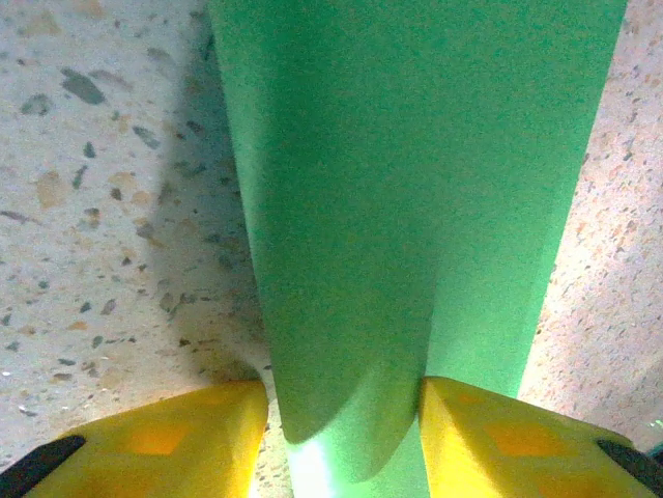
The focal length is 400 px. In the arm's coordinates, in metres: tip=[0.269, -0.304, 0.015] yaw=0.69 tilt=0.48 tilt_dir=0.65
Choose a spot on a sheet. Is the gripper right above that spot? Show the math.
Sheet: pixel (414, 156)
Going straight down, the gripper lands at: (336, 396)
Error right in the image ~ 0.015 m
Error up in the image ~ 0.055 m
Image right, in the arm's axes = (cos(yaw), sin(yaw)) = (cos(0.69), sin(0.69)) = (0.771, 0.637)
Image up, in the arm's axes = (-sin(yaw), cos(yaw)) = (-0.637, 0.771)
Move = error right * image right + error up * image up = 0.015 * (0.771, 0.637) + 0.055 * (-0.637, 0.771) = (-0.023, 0.052) m
New position = tip + move = (0.269, -0.304) + (-0.023, 0.052) = (0.246, -0.252) m
Length of the move = sqrt((-0.023)**2 + 0.052**2) = 0.057 m
Lined up (within 0.02 m)? 0.057 >= 0.02, so no
